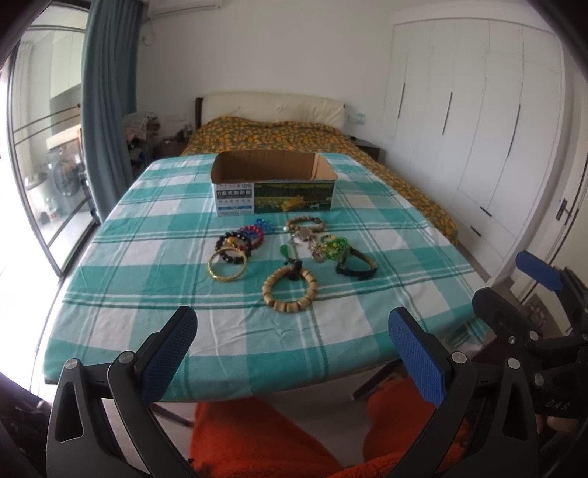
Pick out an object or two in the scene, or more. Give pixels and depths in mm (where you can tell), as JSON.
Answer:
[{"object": "orange patterned cover", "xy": [279, 136], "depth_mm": 2148}, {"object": "gold bangle", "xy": [226, 269]}, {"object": "teal checked tablecloth", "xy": [146, 228], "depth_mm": 437}, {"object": "black watch", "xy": [357, 266], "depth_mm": 406}, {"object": "green bead bracelet", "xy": [333, 245]}, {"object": "wooden bead bracelet", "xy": [290, 291]}]

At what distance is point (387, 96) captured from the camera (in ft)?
8.09

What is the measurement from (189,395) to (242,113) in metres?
2.54

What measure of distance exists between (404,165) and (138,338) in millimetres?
2892

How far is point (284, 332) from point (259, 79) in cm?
269.2

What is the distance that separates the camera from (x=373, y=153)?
2650 mm

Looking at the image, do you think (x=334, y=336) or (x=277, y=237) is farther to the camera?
(x=277, y=237)

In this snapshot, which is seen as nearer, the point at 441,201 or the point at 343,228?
the point at 343,228

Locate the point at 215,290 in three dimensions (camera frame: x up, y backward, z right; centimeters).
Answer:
(-8.0, -33.1, -12.1)

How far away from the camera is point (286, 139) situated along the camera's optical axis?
214.1 centimetres

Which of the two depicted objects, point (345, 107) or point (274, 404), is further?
point (345, 107)

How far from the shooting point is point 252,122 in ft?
7.07

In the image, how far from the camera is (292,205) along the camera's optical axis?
1.709 feet

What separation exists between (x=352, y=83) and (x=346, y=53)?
43.4cm

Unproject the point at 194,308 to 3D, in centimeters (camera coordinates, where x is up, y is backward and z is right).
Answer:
(-10.1, -29.8, -14.4)

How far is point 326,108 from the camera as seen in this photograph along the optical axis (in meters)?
2.36

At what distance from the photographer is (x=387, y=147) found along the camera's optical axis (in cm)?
270.6

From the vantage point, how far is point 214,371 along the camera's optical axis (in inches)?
9.00
